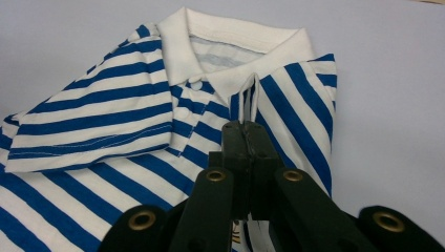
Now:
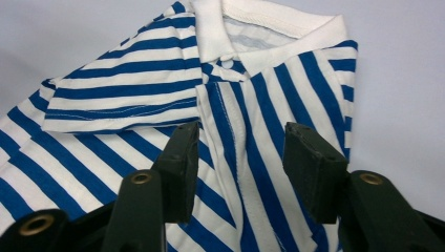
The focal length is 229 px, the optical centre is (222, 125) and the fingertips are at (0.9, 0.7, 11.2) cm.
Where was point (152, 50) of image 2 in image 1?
[119, 77]
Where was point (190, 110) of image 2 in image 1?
[160, 137]
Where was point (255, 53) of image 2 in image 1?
[222, 72]
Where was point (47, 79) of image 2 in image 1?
[10, 115]
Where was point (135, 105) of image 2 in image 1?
[105, 136]
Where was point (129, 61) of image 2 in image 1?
[96, 90]
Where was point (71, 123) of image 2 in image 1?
[38, 161]
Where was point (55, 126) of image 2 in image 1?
[20, 166]
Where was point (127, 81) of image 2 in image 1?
[95, 111]
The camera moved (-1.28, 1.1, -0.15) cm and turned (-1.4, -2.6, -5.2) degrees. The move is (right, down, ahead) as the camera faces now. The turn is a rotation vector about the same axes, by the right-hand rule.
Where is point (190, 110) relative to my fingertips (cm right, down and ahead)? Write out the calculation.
In image 1: (160, 137)
Lens distortion: small
Without the rotation = (160, 137) rotated by (1.4, 2.6, 5.2) degrees = (170, 126)
Parallax in x = 170 - 190 = -20 px
Pixels from centre = 170 - 222 = -52 px
Depth = (focal length * move right - pixels from centre * move ahead) / parallax = (229 * (-1.28) - (-52) * (-0.15)) / (-20) = (-293.12 - 7.8) / (-20) = -300.92 / (-20) = 15.0 cm
Right of the camera = (x - centre x) * depth / focal length = (190 - 222) * 15.0 / 229 = -2.1 cm
Down from the camera = (y - centre y) * depth / focal length = (110 - 125) * 15.0 / 229 = -1.0 cm
Offset = (right, down, depth) - fingertips = (-2.1, -1.0, 15.0) - (0.9, 0.7, 11.2) = (-3.0, -1.7, 3.8) cm
Between the fingers? no
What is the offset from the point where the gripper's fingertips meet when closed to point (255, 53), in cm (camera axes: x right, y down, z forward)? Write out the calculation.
In image 1: (222, 72)
Lens distortion: small
Without the rotation = (222, 72) rotated by (1.4, 2.6, 5.2) degrees = (238, 67)
Parallax in x = 238 - 255 = -17 px
Pixels from centre = 238 - 222 = 16 px
Depth = (focal length * move right - pixels from centre * move ahead) / parallax = (229 * (-1.28) - 16 * (-0.15)) / (-17) = (-293.12 - (-2.4)) / (-17) = -290.72 / (-17) = 17.1 cm
Right of the camera = (x - centre x) * depth / focal length = (255 - 222) * 17.1 / 229 = 2.5 cm
Down from the camera = (y - centre y) * depth / focal length = (53 - 125) * 17.1 / 229 = -5.4 cm
Offset = (right, down, depth) - fingertips = (2.5, -5.4, 17.1) - (0.9, 0.7, 11.2) = (1.6, -6.1, 5.9) cm
Between the fingers? no
